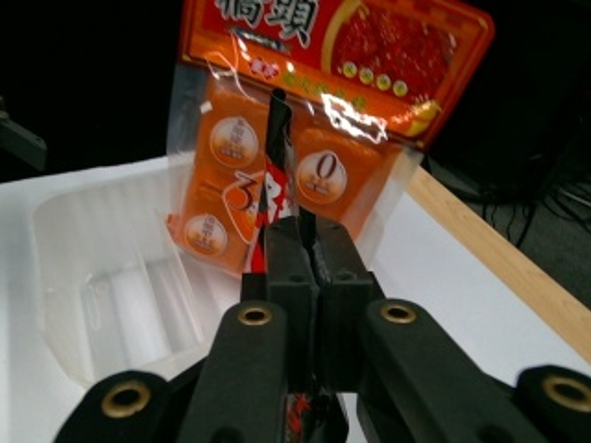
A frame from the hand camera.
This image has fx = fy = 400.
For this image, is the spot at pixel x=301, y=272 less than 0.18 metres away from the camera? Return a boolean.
True

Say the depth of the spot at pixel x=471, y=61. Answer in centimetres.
24.1

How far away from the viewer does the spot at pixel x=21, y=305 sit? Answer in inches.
12.4

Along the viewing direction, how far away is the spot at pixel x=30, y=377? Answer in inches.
10.8

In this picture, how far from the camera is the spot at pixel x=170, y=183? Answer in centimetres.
32.7

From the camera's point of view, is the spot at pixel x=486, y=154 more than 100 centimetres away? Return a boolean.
True

